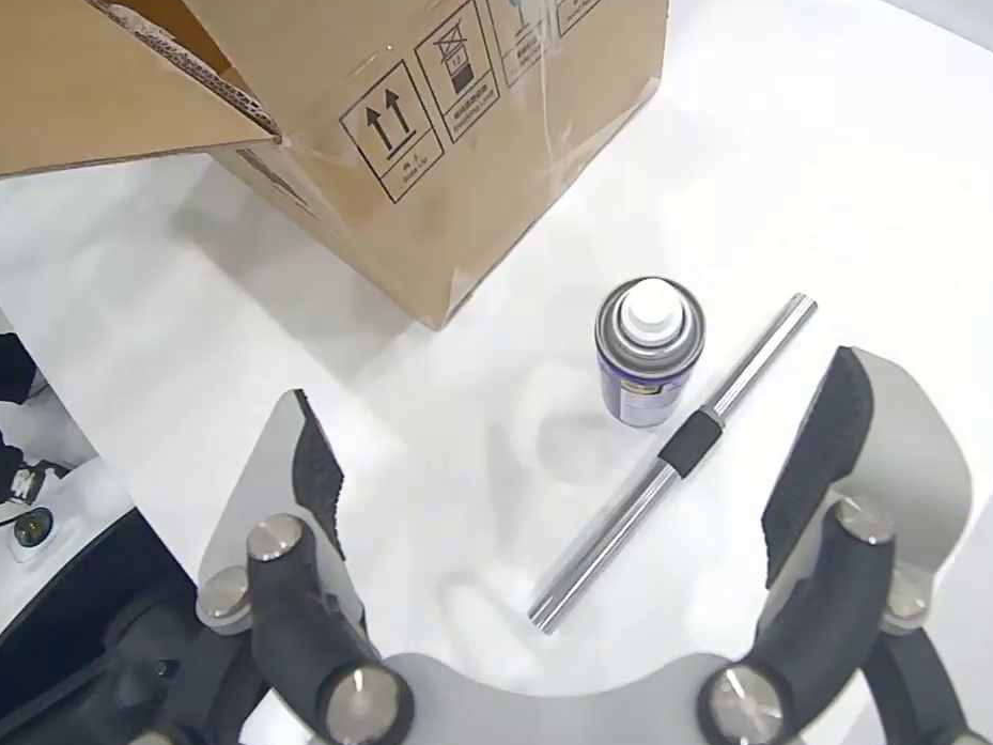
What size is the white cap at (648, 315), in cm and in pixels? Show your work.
Physical span ≈ 2.5 cm
Endpoints: (628, 336), (675, 289)
Apparent span = √((675 − 628)² + (336 − 289)²) = 66 px
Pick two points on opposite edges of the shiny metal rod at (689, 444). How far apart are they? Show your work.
Physical span ≈ 22.2 cm
Endpoints: (537, 627), (810, 300)
Apparent span = √((810 − 537)² + (627 − 300)²) = 426 px
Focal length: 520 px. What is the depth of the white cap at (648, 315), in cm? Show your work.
Distance from the camera = focal length × physical span ÷ apparent span = 520 × 2.5 ÷ 66 = 19.7 cm
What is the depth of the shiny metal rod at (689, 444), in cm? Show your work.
Distance from the camera = focal length × physical span ÷ apparent span = 520 × 22.2 ÷ 426 = 27.1 cm
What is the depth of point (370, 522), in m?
0.279
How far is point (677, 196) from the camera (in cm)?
32.8
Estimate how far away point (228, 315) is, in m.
0.334
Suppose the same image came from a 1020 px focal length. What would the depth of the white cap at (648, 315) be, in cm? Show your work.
Distance from the camera = focal length × physical span ÷ apparent span = 1020 × 2.5 ÷ 66 = 38.6 cm
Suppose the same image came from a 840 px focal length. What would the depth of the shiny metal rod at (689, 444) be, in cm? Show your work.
Distance from the camera = focal length × physical span ÷ apparent span = 840 × 22.2 ÷ 426 = 43.8 cm
